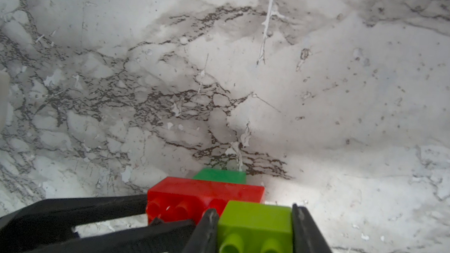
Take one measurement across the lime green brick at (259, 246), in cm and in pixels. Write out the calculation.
Physical span ≈ 2.6 cm
Opposite edges: (218, 245), (292, 247)
Apparent span = √((292 − 218)² + (247 − 245)²) = 74 px
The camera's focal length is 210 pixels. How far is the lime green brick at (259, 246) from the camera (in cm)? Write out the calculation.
Distance from the camera = focal length × physical span / apparent span = 210 × 2.6 / 74 = 7.4 cm
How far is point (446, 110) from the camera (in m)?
0.12
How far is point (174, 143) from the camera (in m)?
0.16
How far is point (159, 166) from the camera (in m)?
0.16
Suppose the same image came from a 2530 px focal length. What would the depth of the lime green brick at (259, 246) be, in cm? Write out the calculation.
Distance from the camera = focal length × physical span / apparent span = 2530 × 2.6 / 74 = 88.9 cm
